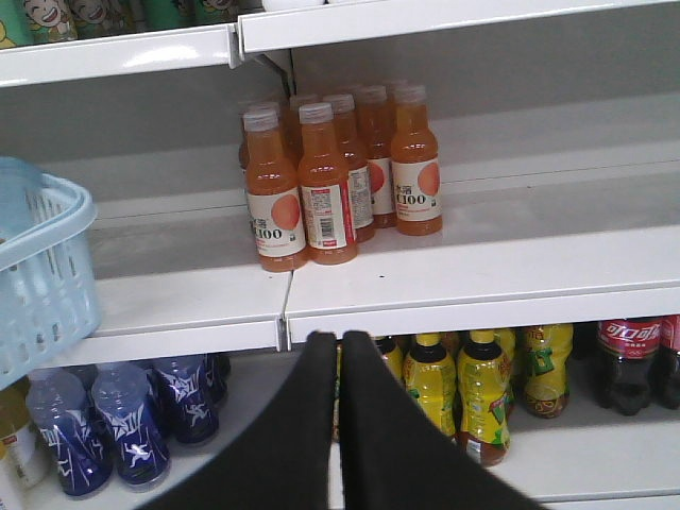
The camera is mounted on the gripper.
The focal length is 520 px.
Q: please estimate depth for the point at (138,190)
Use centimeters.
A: That's 87.8 centimeters.
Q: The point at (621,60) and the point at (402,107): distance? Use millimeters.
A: Somewhere around 364 millimeters.
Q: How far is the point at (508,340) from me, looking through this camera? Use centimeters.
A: 71.1 centimeters, roughly.
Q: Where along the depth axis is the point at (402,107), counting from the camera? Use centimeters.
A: The camera is 67.4 centimeters from the point at (402,107).
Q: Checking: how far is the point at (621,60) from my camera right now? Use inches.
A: 30.7 inches.
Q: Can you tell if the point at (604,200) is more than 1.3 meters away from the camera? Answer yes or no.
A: no
